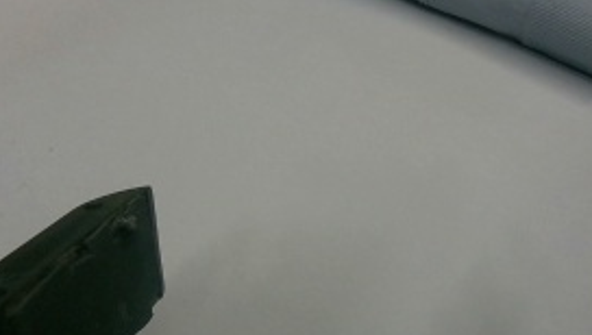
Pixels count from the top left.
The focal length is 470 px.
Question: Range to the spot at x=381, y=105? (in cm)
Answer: 22.3 cm

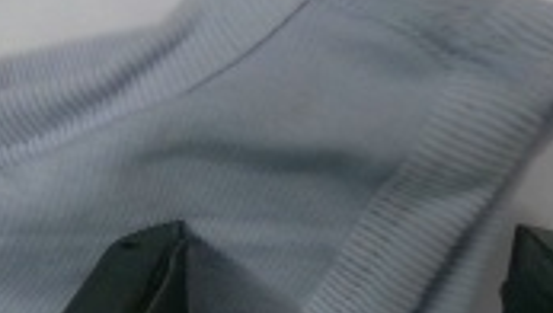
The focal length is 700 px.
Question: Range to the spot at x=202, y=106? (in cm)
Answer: 11.6 cm

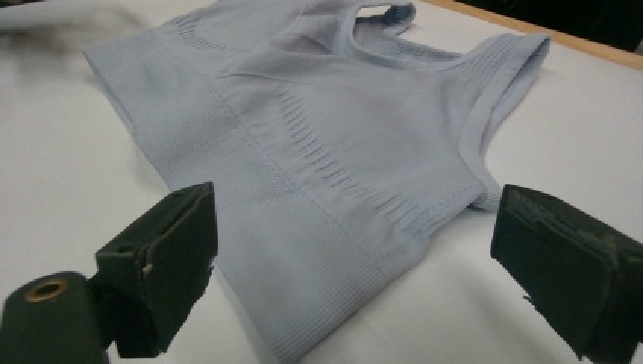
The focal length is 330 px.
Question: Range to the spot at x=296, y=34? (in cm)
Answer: 26.3 cm

